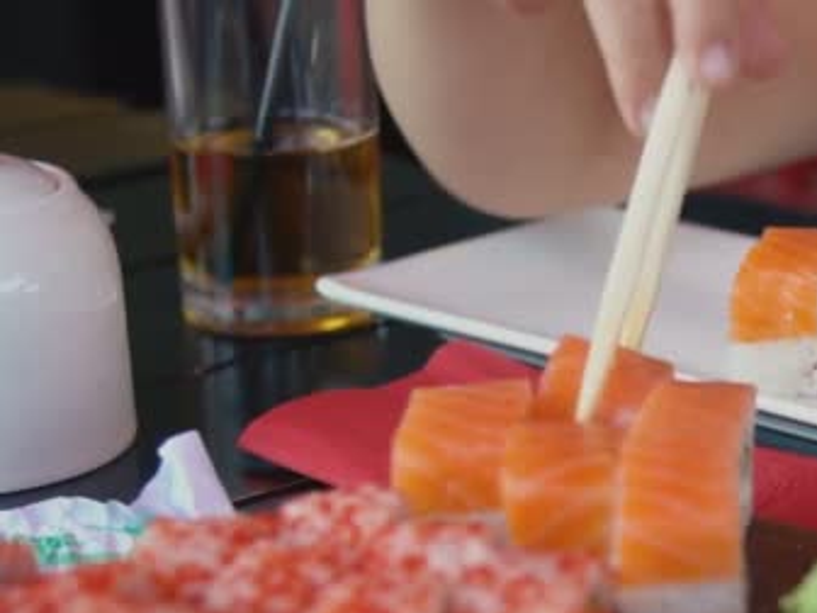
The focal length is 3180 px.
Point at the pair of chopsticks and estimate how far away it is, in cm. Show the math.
Position in the image: (645, 232)
Edges: (587, 417), (684, 66)
Size in pixels = √((684 − 587)² + (417 − 66)²) = 364 px
Real size ≈ 8.3 cm
Distance = focal length × real size / size in pixels = 3180 × 8.3 / 364 = 72.5 cm
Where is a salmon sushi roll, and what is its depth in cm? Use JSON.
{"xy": [686, 516], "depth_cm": 66.7}
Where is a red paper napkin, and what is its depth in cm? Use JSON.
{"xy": [776, 473], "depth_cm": 78.1}
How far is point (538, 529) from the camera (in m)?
0.69
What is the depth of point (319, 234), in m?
0.90
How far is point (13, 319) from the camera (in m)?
0.76
